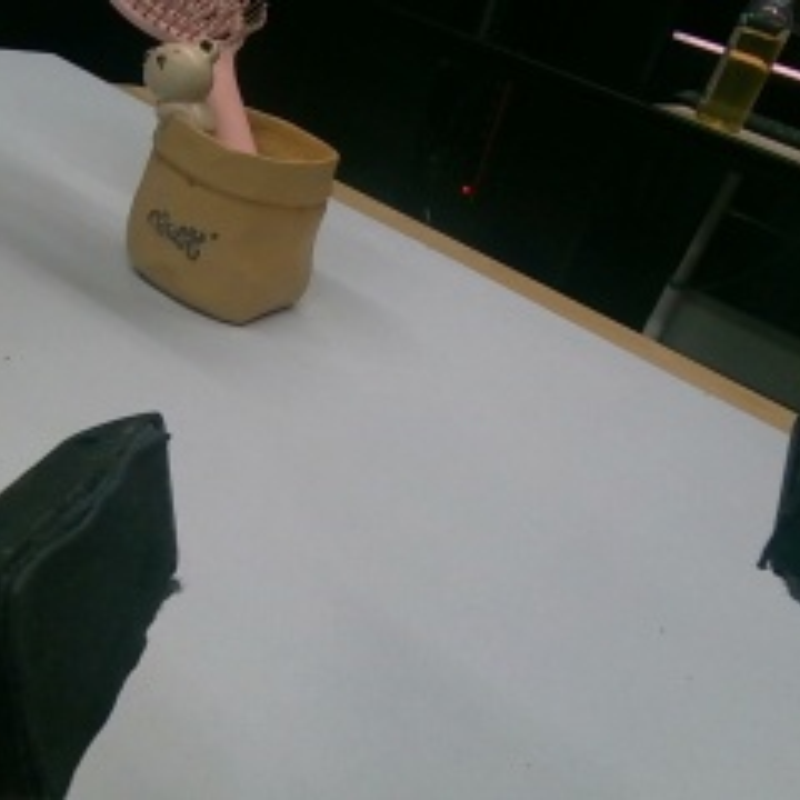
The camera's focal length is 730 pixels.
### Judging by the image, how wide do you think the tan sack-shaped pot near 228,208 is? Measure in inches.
I'd estimate 3.0 inches.

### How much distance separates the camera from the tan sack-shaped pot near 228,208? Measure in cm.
I'd estimate 29.5 centimeters.

